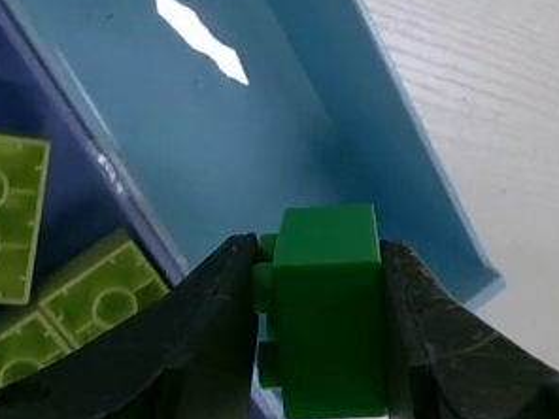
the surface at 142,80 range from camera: 239 mm.
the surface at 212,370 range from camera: 96 mm.
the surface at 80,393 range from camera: 77 mm.
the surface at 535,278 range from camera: 304 mm.
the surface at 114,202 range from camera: 240 mm.
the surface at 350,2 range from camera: 185 mm.
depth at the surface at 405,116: 197 mm.
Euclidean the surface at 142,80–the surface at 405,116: 90 mm.
